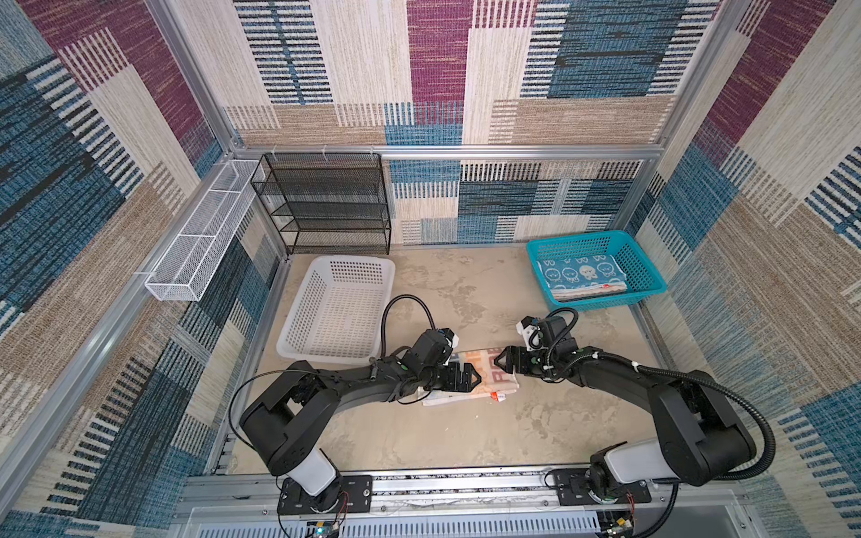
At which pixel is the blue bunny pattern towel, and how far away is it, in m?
(587, 274), 1.099 m
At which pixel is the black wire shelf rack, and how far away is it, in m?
(319, 202), 1.119 m
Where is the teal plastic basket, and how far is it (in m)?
(643, 279), 1.043 m
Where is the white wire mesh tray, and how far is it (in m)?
(226, 200), 0.871 m
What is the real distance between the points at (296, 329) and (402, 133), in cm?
61.3
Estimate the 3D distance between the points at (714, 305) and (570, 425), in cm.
44.5
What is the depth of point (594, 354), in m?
0.635
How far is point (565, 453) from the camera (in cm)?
80.4
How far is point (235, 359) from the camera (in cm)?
96.3
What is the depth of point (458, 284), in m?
1.122
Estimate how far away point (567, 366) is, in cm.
67.5
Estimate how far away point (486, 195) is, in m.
1.115
